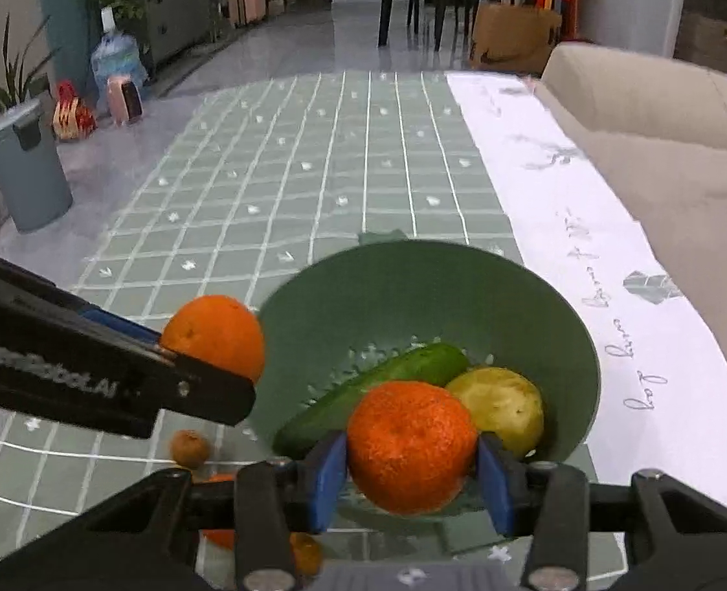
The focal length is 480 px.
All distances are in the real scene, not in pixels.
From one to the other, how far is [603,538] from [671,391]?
0.138 meters

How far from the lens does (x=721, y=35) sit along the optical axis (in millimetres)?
2199

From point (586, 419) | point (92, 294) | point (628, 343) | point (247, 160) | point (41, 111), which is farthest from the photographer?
point (41, 111)

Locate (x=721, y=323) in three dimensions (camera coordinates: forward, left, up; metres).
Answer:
(0.352, -0.322, -0.021)

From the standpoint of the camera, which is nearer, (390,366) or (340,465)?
(340,465)

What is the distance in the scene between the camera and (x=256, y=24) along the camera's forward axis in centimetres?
384.1

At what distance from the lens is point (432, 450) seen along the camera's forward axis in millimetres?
126

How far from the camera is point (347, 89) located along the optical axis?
2.688 ft

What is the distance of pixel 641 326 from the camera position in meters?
0.359

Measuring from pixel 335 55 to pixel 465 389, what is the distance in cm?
285.1

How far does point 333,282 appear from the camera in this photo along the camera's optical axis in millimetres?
319

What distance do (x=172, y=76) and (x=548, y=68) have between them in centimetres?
251.8

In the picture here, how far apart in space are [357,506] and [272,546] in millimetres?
139

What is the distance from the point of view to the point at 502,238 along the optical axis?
1.499ft

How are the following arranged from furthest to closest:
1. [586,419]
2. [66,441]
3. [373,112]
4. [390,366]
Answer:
1. [373,112]
2. [66,441]
3. [390,366]
4. [586,419]

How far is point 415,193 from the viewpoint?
527mm

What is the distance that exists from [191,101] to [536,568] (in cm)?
249.2

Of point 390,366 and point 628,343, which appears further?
point 628,343

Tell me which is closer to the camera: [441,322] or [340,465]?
[340,465]

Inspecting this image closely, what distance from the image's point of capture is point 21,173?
1.248 m

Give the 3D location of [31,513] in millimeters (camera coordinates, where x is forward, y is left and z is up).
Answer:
(260, 242, -147)

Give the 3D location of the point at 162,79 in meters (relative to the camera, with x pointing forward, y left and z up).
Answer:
(2.625, 1.271, 1.344)

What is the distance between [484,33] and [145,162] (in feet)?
5.595
